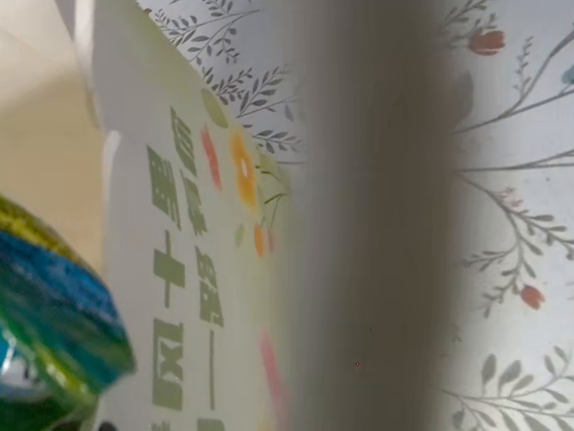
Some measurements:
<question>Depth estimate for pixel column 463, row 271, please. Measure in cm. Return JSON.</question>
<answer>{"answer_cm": 32.9}</answer>
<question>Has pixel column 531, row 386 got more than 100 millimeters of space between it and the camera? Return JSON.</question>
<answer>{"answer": true}</answer>
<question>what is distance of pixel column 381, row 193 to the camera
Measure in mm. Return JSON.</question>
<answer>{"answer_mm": 346}</answer>
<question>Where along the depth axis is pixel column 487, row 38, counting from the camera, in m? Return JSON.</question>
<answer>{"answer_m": 0.346}</answer>
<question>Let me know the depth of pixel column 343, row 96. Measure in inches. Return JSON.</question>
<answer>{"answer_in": 14.3}</answer>
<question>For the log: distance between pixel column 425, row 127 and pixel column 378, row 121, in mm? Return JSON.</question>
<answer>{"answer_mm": 25}</answer>
